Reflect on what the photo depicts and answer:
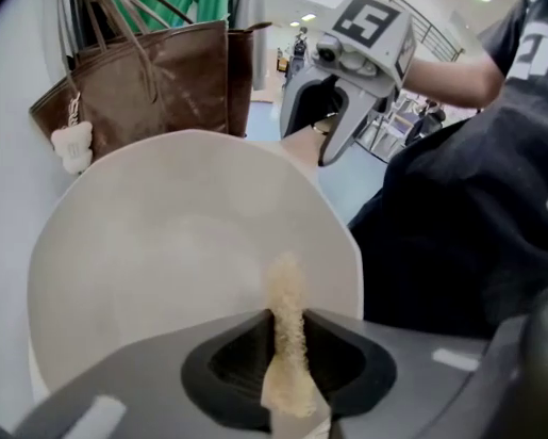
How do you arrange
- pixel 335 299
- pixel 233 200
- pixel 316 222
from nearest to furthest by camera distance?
pixel 335 299 → pixel 316 222 → pixel 233 200

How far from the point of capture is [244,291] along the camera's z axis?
180 mm

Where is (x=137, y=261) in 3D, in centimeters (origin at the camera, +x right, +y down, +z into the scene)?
(-17.2, 4.9, 16.4)

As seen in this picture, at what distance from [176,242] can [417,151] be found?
1.317ft

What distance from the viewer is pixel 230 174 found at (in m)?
0.190

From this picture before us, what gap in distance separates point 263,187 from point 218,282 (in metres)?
0.127

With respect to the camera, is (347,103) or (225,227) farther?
(225,227)

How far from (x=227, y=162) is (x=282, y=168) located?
0.067 m

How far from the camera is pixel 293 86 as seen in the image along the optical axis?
172 millimetres

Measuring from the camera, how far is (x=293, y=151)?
0.174 m

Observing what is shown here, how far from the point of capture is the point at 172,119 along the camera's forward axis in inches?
7.58

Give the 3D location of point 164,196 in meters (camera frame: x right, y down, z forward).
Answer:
(-0.138, -0.031, 0.182)

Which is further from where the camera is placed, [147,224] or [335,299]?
[147,224]

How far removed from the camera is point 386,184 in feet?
0.812

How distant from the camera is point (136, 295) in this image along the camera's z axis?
0.147 metres

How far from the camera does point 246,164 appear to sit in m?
0.183

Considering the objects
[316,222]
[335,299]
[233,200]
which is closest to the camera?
[335,299]

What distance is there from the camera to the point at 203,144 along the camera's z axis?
6.87 inches

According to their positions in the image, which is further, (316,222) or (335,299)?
(316,222)

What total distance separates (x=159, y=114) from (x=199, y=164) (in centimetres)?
10.8

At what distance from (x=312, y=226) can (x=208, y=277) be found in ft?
0.446

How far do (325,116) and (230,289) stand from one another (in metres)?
0.269

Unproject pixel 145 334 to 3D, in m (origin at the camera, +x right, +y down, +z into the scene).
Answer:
(-0.145, 0.123, 0.125)
